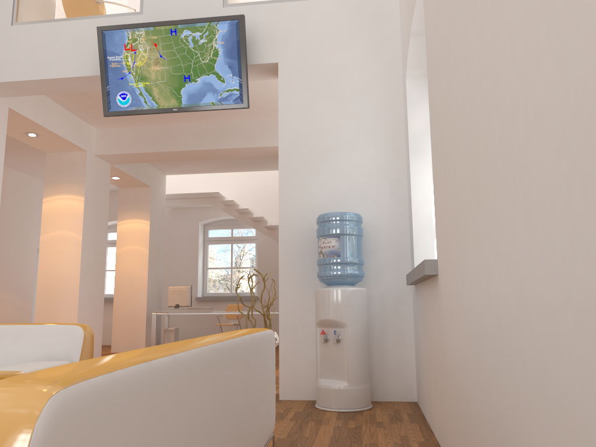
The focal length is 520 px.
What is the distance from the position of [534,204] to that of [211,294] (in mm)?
10637

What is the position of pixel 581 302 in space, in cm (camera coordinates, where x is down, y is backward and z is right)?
(14, -91, 50)

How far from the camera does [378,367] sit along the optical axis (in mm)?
4219

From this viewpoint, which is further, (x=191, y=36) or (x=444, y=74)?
(x=191, y=36)

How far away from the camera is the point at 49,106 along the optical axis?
6.50 m

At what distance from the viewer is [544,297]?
1097 millimetres

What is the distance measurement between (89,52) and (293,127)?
2.19m

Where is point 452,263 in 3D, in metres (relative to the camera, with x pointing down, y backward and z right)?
(0.17, -2.25, 0.67)

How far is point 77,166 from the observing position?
7353 mm

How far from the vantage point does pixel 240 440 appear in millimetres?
1718

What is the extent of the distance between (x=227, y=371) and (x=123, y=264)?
8.37m

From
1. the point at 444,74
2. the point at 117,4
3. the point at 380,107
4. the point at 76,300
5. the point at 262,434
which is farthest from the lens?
the point at 76,300

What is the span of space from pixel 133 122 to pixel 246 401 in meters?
6.31

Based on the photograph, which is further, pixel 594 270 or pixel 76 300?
pixel 76 300

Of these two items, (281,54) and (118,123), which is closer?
(281,54)

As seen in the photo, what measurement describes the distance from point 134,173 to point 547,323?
336 inches

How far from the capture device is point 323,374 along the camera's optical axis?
393cm

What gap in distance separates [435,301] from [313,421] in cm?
128

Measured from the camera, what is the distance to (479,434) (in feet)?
5.90

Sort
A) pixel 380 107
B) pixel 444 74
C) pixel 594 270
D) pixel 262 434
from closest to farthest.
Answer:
pixel 594 270, pixel 262 434, pixel 444 74, pixel 380 107

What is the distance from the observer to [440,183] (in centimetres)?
251

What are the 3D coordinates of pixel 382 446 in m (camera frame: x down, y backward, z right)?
(1.22, -2.81, 0.46)

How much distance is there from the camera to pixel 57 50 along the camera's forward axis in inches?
201
